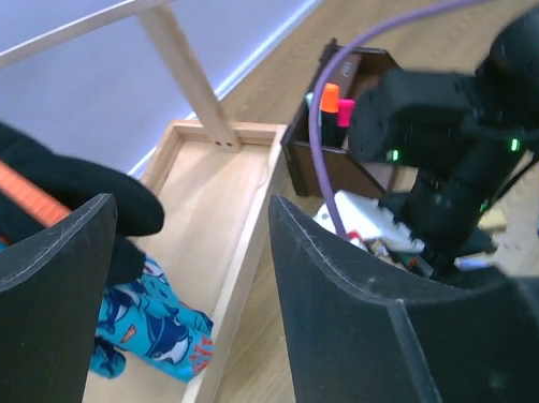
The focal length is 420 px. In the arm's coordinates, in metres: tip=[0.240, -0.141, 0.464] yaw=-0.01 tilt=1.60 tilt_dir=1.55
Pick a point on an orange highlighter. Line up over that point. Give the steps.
Orange highlighter: at (331, 137)
Going straight down, the gripper lands: below the image
Gap right in the image ≈ 0.049 m
Gap up in the image ≈ 0.298 m
Image right, in the arm's axes = (cos(yaw), sin(yaw)) = (cos(-0.01), sin(-0.01)) = (1.000, -0.010)
Image up, in the arm's axes = (-sin(yaw), cos(yaw)) = (0.010, 1.000)
Move = gap right × image right + gap up × image up = 0.049 × (1.000, -0.010) + 0.298 × (0.010, 1.000) = (0.052, 0.298) m
New position = tip + move = (0.240, -0.141) + (0.052, 0.298) = (0.292, 0.157) m
Distance to move = √(0.052² + 0.298²) = 0.303 m
Lined up to begin with (within 0.02 m)? 0.303 ≥ 0.02, so no
